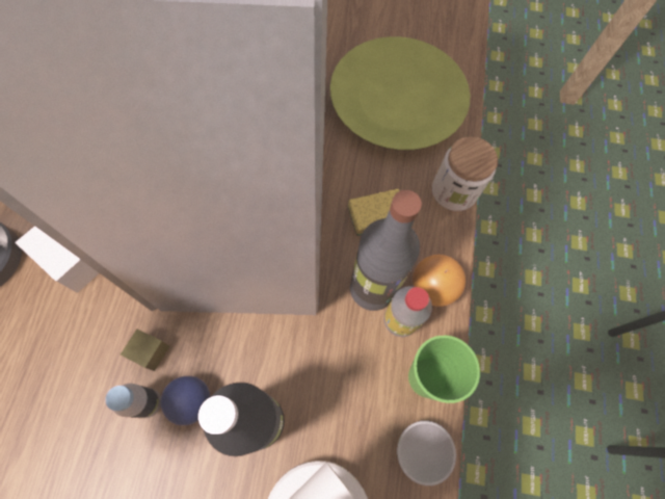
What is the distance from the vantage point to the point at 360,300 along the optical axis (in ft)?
2.339

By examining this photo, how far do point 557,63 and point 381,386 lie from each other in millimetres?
1922

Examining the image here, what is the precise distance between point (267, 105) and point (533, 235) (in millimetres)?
1660

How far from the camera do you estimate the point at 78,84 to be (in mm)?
249

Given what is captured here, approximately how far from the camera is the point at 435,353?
680 millimetres

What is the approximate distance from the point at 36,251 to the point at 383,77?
2.222 feet

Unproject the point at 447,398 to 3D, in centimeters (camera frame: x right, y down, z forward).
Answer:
(15.4, 19.9, 61.5)

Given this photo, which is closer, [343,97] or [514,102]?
[343,97]

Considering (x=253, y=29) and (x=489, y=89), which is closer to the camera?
(x=253, y=29)

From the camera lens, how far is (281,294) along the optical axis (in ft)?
2.047

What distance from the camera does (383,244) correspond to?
53.4 cm

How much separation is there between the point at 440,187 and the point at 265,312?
0.355 metres

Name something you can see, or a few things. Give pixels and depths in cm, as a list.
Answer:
- bottle [407, 311]: 62.8 cm
- cube [144, 349]: 66.1 cm
- bowl [426, 453]: 65.8 cm
- cup [444, 370]: 70.1 cm

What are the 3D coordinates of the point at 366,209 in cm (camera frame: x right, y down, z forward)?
(5.7, -6.7, 77.3)

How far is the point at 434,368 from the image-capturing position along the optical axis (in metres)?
0.702

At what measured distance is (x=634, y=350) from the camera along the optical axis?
61.94 inches

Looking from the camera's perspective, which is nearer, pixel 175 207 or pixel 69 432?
pixel 175 207

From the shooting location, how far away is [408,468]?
0.641m
